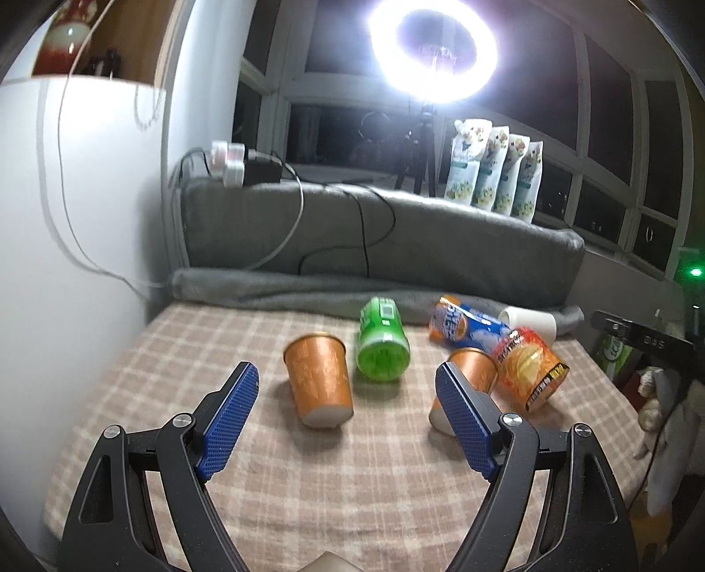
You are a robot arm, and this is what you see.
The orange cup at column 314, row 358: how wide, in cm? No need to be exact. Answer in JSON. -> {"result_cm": 6}
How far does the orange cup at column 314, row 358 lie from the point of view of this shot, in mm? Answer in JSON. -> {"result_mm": 265}
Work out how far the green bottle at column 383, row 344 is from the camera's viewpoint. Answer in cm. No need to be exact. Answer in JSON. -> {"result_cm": 30}
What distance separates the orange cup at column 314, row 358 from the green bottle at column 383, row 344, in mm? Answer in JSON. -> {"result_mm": 83}
